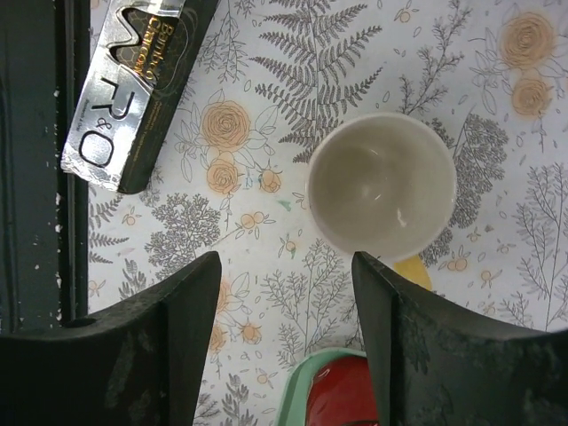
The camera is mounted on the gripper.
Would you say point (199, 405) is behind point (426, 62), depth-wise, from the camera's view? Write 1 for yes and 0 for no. 1
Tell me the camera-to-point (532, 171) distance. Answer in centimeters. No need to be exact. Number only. 28
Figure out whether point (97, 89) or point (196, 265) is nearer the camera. point (196, 265)
